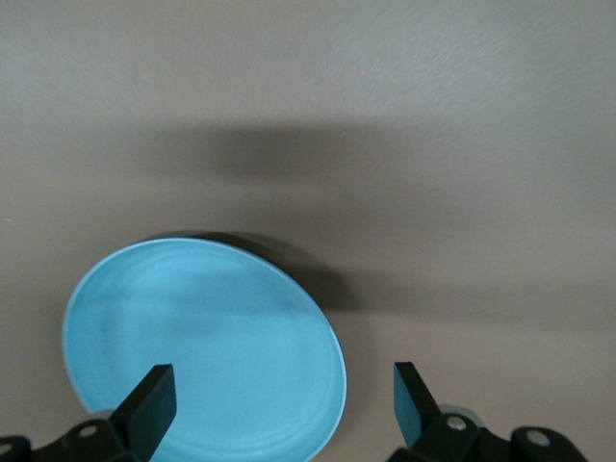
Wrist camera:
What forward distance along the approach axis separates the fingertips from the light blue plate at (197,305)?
I'd say 3.9 inches.

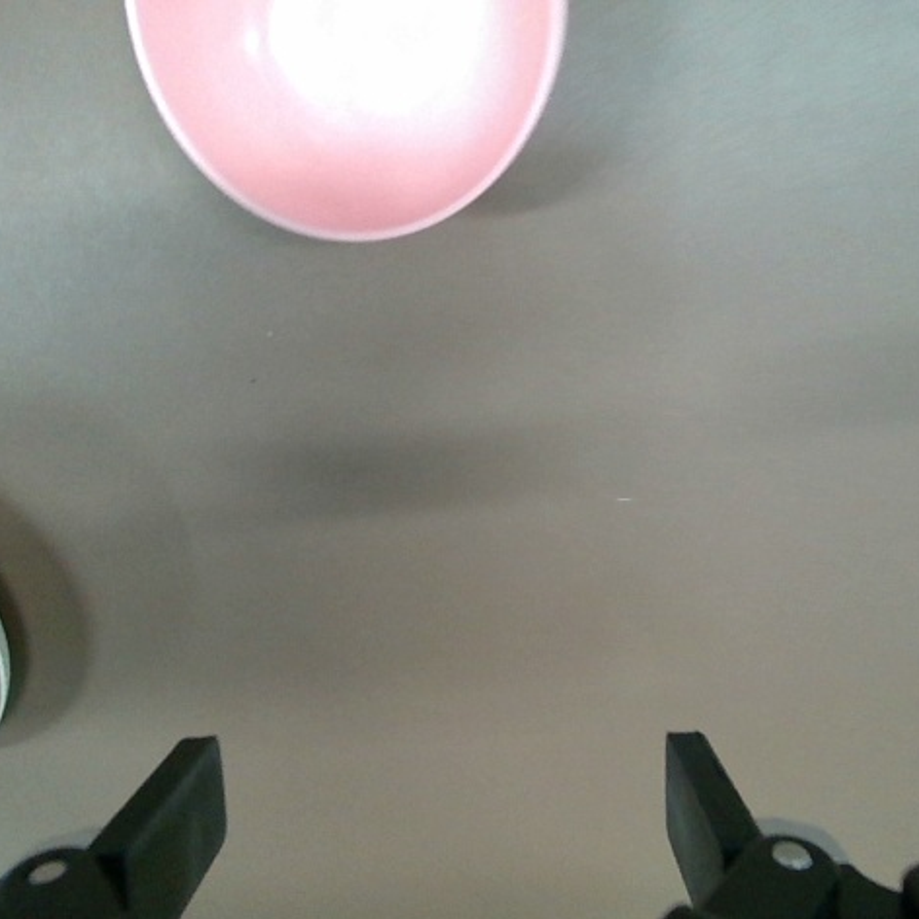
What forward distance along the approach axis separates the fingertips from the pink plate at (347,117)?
I'd say 5.5 inches.

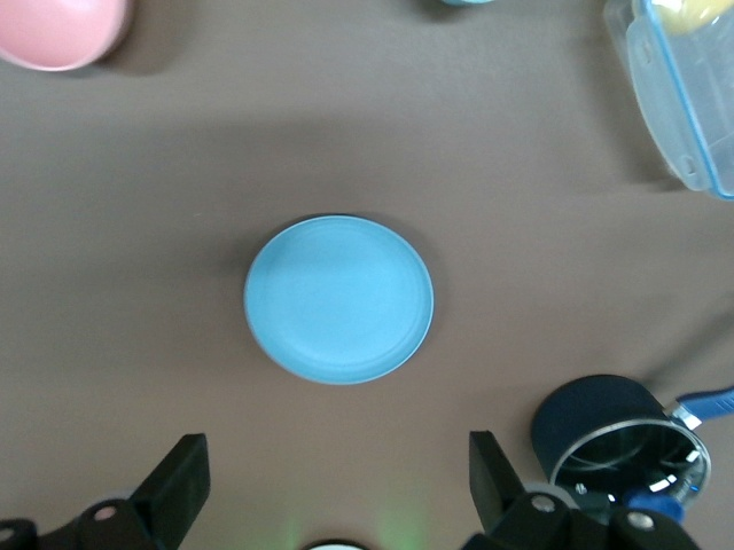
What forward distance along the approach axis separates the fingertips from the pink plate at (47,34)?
I'd say 9.7 inches.

